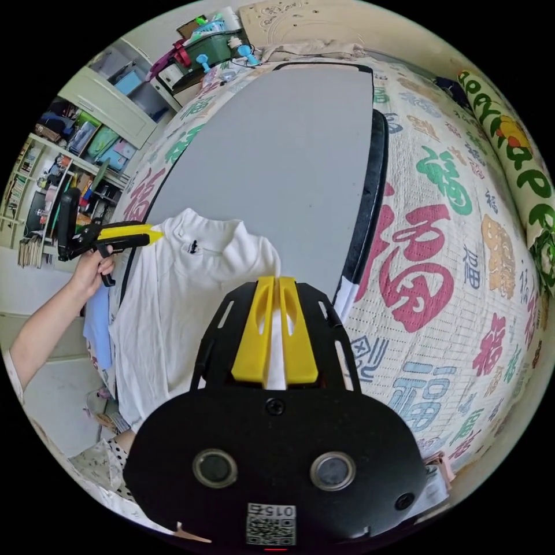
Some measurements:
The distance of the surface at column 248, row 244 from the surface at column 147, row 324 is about 10.6 inches.
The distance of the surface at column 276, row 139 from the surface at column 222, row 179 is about 4.7 inches.
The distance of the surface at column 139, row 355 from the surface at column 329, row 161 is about 19.8 inches.
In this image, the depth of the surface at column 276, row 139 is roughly 8.7 inches.
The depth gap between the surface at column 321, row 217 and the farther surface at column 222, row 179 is 2.0 inches.
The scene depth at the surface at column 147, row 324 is 10.2 inches.
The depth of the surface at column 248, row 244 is 7.5 inches.
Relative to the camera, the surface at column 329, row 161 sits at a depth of 7.6 inches.
